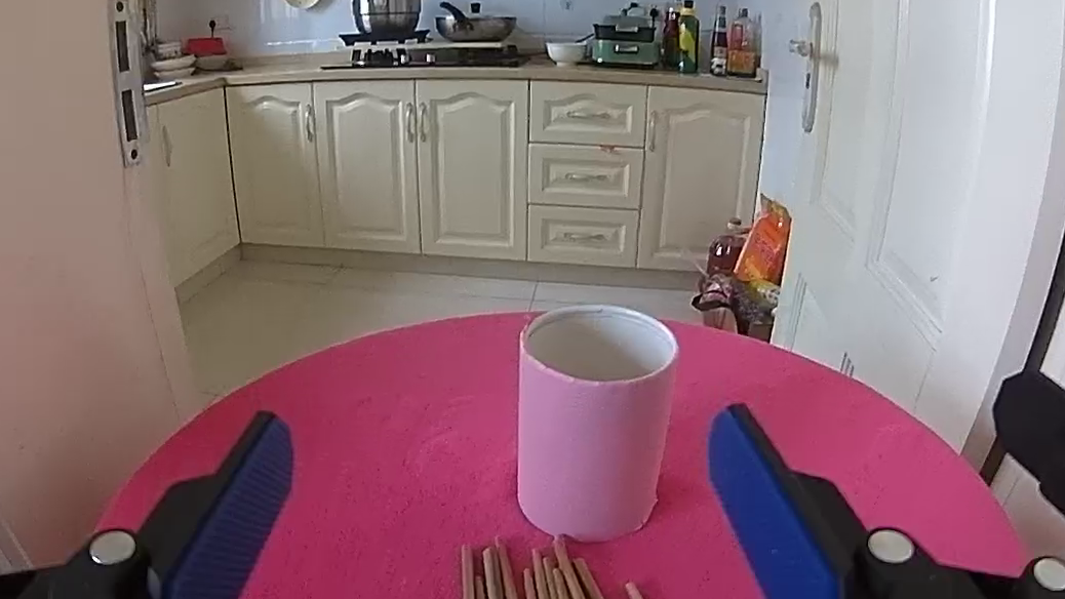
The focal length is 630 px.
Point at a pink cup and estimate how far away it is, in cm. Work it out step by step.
Location: (563, 470)
Endpoints: (518, 417), (667, 427)
Apparent size = sqrt((667 - 518)^2 + (427 - 417)^2) = 149 px
Physical size: about 7.5 cm
Depth = focal length * physical size / apparent size = 630 * 7.5 / 149 = 31.7 cm
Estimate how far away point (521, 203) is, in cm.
223.3
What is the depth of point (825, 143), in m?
1.004
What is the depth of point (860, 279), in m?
0.813
